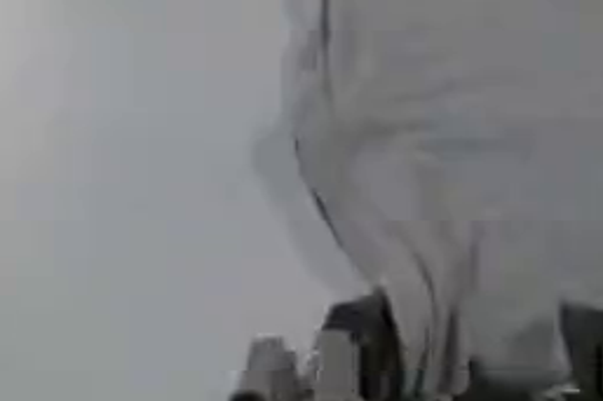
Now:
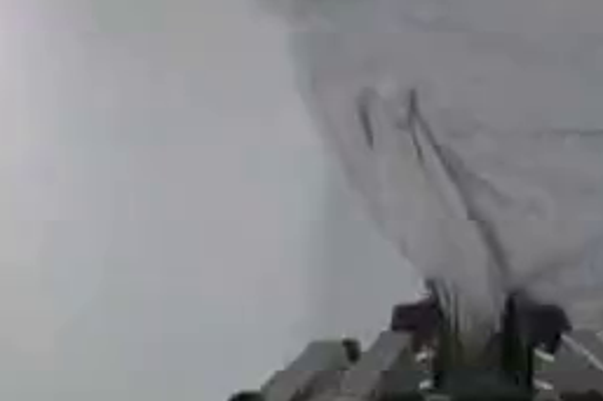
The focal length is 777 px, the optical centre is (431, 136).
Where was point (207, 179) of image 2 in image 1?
[115, 25]
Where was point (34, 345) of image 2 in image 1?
out of view
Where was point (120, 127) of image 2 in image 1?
out of view
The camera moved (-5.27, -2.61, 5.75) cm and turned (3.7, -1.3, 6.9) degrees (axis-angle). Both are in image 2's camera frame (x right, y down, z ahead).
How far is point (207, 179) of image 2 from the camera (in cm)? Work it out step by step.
Same point in image 1: (115, 25)
Lens distortion: small
Corrected for the turn = (115, 25) rotated by (-3.7, 1.3, -6.9) degrees = (129, 113)
Disparity in x = 129 − 207 = -78 px
Pixels from centre = 129 − 431 = -302 px
Depth = (focal length × move right − pixels from centre × move ahead) ÷ disparity = (777 × (-5.27) − (-302) × 5.75) ÷ (-78) = (-4094.79 − (-1736.5)) ÷ (-78) = -2358.29 ÷ (-78) = 30.2 cm
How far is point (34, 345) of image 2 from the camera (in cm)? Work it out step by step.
Same point in image 1: out of view, so can't triangulate
Estimated depth ≈ 22.1 cm
